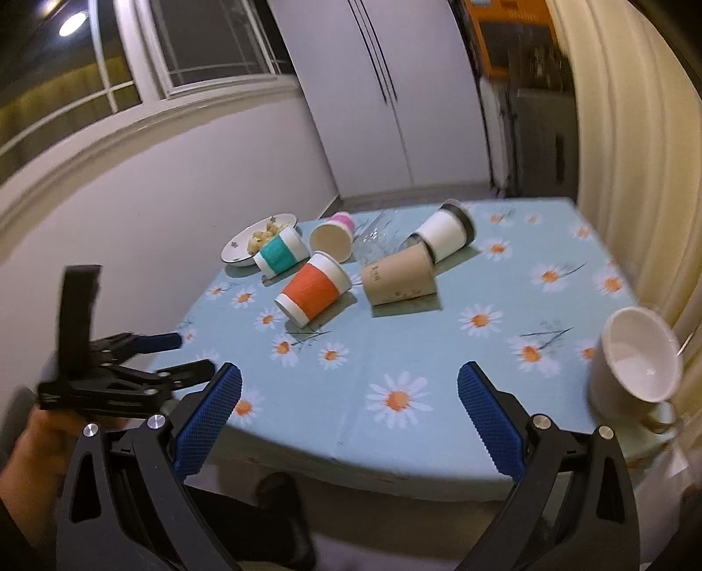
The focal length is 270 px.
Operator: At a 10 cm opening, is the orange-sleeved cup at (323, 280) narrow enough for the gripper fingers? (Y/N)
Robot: Y
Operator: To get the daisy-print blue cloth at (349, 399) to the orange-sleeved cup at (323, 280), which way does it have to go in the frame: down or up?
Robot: up
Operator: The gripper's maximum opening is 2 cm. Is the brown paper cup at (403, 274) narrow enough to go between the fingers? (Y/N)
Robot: N
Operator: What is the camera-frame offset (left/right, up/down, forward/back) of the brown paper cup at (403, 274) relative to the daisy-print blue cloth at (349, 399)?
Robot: right by 6.4 cm, up by 13.3 cm, forward by 4.8 cm
